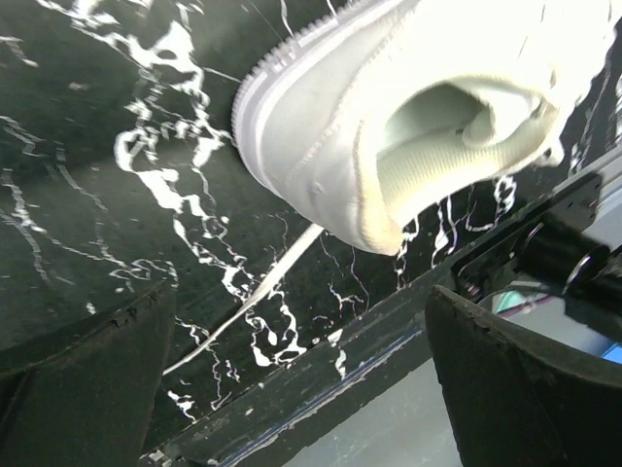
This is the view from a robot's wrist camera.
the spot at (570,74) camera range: 187 mm
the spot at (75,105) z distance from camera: 186 mm
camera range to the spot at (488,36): 165 mm
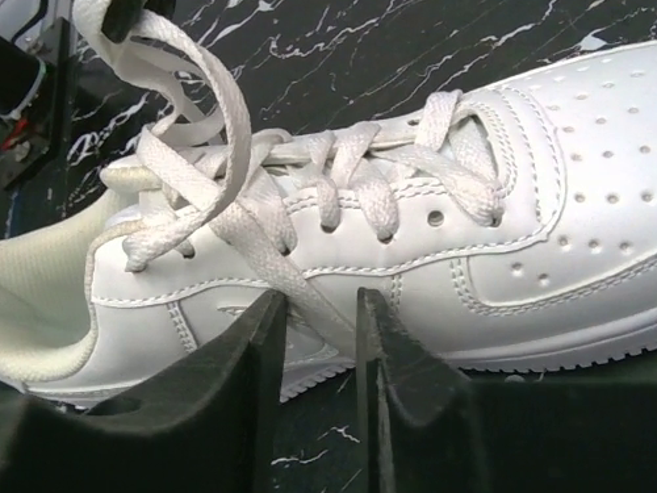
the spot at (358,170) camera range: 152 mm
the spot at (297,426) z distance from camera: 232 mm
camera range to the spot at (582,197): 133 mm
